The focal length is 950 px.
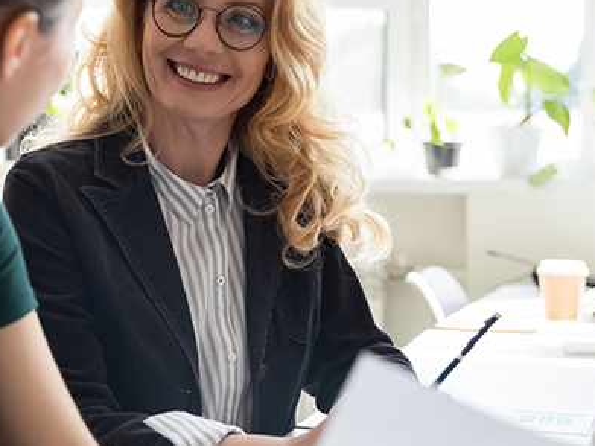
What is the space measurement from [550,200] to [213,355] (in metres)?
2.21

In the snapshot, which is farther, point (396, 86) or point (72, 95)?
point (396, 86)

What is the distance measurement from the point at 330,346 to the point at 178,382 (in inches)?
10.9

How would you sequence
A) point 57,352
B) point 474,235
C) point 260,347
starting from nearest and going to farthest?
point 57,352
point 260,347
point 474,235

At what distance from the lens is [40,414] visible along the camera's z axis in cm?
89

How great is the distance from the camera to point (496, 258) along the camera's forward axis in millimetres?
3430

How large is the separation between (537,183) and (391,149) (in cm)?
59

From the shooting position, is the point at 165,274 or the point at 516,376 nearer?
the point at 165,274

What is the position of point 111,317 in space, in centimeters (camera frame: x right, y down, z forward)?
(-26, 13, 133)

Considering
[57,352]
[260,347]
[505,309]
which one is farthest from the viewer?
[505,309]

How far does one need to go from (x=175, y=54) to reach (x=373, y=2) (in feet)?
7.56

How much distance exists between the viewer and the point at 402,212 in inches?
143

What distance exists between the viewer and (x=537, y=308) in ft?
8.58

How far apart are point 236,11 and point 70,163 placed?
36 centimetres

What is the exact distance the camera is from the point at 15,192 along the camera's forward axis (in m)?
1.34

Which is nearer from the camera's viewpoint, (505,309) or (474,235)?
(505,309)

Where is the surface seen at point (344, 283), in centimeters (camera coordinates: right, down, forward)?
(8, 10, 156)

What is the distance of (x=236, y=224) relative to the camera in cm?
153

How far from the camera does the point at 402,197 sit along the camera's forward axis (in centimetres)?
361

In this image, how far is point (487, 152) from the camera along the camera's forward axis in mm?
3692

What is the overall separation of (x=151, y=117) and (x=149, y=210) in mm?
187

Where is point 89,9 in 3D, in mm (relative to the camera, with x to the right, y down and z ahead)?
(-903, -925, 4036)

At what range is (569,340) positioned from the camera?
2.05 meters
